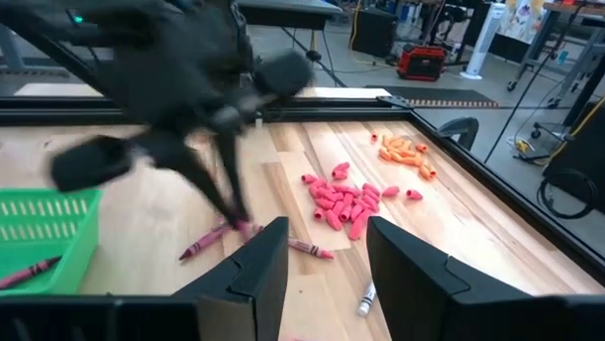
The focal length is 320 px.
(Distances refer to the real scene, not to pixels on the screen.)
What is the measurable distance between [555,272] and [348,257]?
0.764ft

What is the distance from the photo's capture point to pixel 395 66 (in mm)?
3933

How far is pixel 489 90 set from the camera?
3.68m

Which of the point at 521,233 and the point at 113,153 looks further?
the point at 521,233

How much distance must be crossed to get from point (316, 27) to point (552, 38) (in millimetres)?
3808

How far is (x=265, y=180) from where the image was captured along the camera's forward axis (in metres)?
0.43

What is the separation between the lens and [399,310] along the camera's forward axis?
8.1cm

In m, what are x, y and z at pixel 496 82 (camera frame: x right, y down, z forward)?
(2.439, -1.101, 4.005)

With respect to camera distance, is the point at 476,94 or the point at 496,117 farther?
the point at 476,94

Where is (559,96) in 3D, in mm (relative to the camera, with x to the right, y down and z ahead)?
(2720, -779, 3358)

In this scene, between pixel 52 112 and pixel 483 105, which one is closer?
pixel 52 112

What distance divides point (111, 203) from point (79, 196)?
73mm

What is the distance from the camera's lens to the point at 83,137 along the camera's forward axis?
18.51 inches

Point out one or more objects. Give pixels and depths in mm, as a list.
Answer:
- green tray (36, 225): 292 mm

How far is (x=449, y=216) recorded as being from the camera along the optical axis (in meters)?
0.41

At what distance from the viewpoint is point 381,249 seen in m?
0.09

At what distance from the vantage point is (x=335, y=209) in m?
0.38

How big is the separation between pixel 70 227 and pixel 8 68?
12.726 feet
